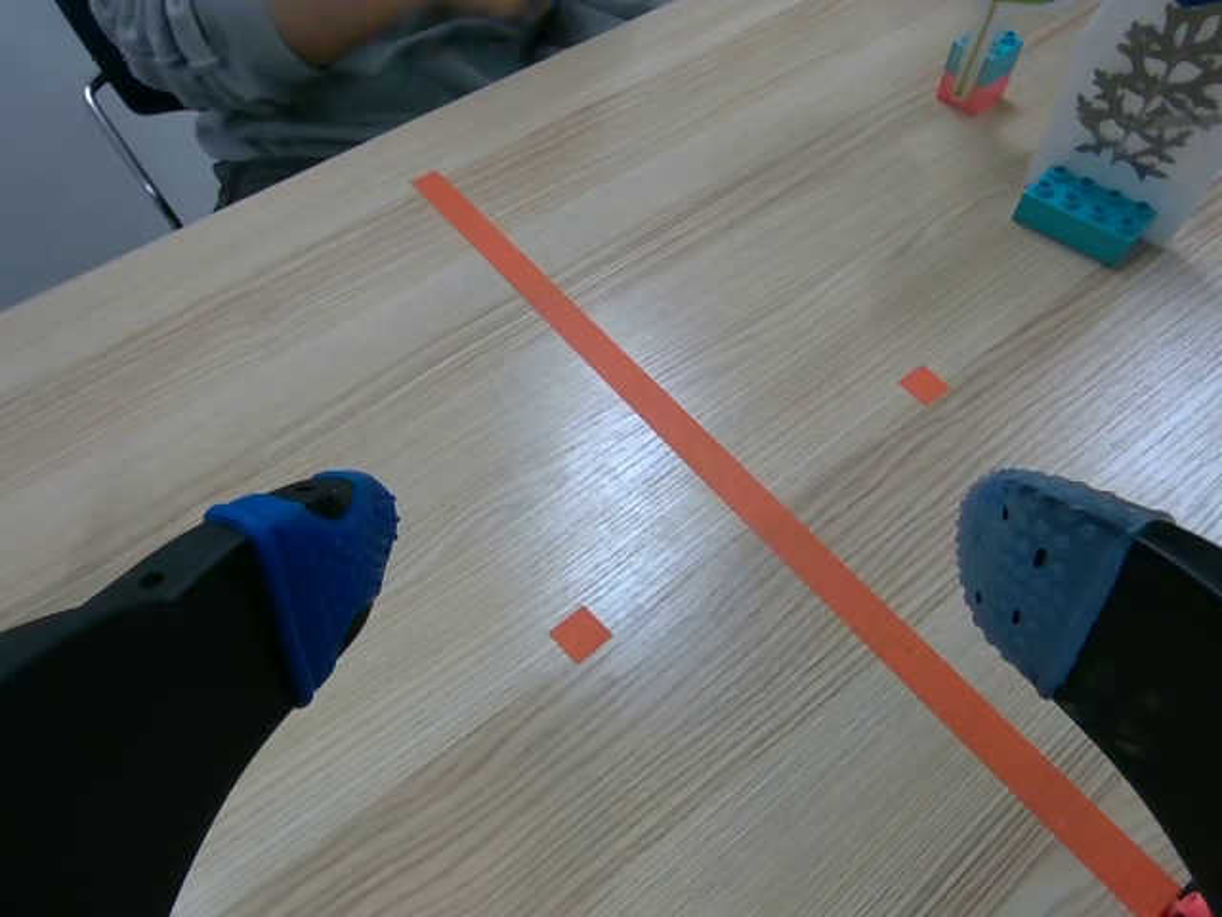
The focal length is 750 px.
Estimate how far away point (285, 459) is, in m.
0.387
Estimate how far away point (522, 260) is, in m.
0.455
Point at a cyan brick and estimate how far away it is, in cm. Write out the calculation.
Pixel: (1085, 211)
Edge pixels: (1027, 186), (1141, 242)
Apparent size = sqrt((1141 - 1027)^2 + (242 - 186)^2) = 127 px
Actual size: about 6.7 cm
Distance from the camera = focal length * actual size / apparent size = 750 * 6.7 / 127 = 39.6 cm
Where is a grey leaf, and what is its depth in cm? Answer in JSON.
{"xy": [1131, 106], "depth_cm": 38.7}
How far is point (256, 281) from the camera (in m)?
0.461
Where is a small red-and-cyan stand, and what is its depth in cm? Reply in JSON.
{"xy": [980, 67], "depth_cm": 48.6}
